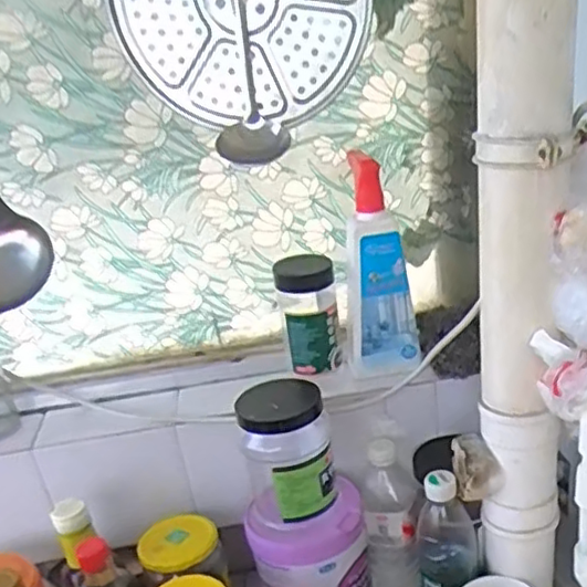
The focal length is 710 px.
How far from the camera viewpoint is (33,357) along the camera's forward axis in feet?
2.832

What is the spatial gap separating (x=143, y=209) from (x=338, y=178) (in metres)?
0.214

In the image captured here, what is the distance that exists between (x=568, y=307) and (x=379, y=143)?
12.26 inches

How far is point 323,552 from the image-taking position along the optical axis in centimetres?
71.0

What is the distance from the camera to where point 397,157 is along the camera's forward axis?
81.9cm

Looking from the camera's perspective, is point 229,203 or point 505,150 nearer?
point 505,150

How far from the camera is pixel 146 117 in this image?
0.786 meters

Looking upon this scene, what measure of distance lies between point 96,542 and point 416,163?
52.2 cm

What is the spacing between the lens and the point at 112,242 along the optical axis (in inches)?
32.43

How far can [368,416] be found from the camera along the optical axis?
0.806 m

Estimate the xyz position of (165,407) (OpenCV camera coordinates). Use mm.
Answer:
(-142, 130, 814)

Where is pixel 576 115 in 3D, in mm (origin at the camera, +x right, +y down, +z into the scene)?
(229, -143, 574)

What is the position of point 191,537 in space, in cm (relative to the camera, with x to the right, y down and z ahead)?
(-10.9, 26.2, 75.3)

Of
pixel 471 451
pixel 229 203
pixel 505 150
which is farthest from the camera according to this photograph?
pixel 229 203

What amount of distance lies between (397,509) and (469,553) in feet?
0.315

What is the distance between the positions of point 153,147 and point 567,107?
424 mm

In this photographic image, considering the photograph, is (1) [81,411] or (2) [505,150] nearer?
(2) [505,150]

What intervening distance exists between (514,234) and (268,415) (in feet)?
0.931

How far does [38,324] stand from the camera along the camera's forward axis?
83.8 cm

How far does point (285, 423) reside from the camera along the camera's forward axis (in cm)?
68.0

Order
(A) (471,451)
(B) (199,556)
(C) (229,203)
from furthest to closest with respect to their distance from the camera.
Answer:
(C) (229,203) → (B) (199,556) → (A) (471,451)

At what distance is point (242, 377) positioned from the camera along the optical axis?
2.767ft

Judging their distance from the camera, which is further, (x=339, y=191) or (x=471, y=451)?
(x=339, y=191)
